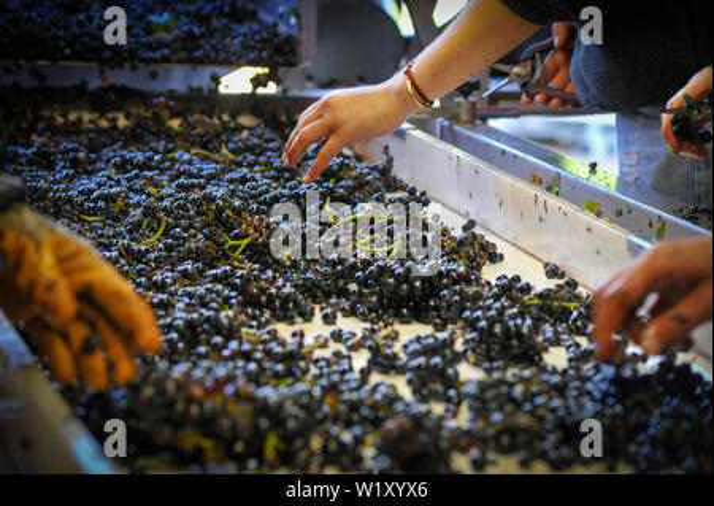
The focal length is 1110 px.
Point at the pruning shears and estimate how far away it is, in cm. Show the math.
Position in the image: (532, 73)
Endpoints: (494, 64), (579, 103)
Apparent span = sqrt((579 - 494)**2 + (103 - 64)**2) = 94 px
True span ~ 16.0 cm
Distance = focal length * true span / apparent span = 1110 * 16.0 / 94 = 188.9 cm
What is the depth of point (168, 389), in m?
1.05
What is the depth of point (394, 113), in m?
1.55
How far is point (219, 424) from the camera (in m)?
1.05
